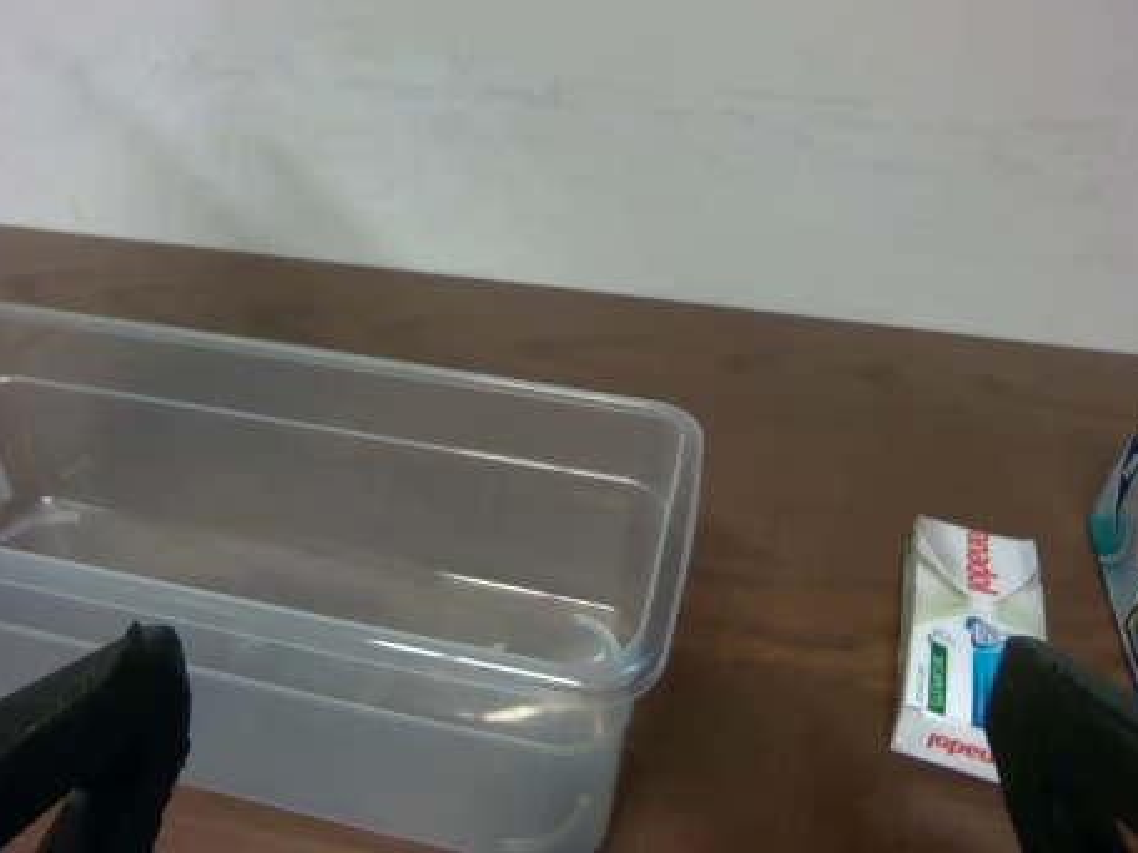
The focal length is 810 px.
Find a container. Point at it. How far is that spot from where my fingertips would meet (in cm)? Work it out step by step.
Where the fingertips would meet: pixel (584, 697), depth ≈ 9.5 cm
Container: pixel (398, 530), depth ≈ 34.8 cm
Forward = object depth − fingertip depth = 34.8 − 9.5 = 25.3 cm
Right of the fingertips ≈ -8.1 cm
Down from the fingertips ≈ 2.1 cm
Straight-line distance = √(forward² + right² + down²) = √(25.3² + (-8.1)² + 2.1²) = 26.6 cm
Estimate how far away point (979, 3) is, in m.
0.490
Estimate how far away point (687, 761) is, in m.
0.279
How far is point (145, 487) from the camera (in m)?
0.366
